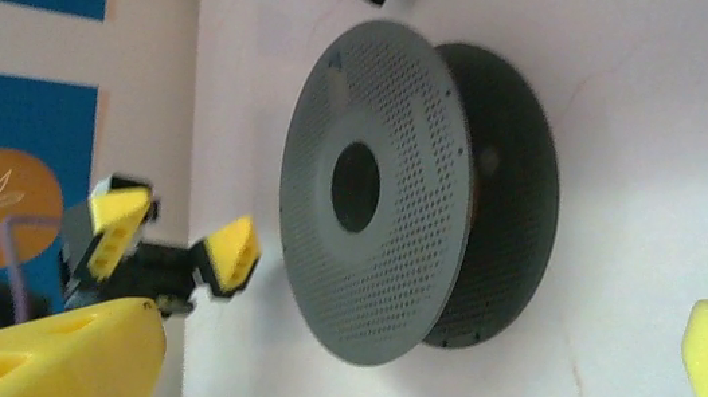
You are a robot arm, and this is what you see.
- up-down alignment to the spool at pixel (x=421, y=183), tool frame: Down: 67 mm.
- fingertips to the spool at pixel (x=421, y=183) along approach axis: 157 mm.
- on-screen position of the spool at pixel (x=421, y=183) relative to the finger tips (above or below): Above.
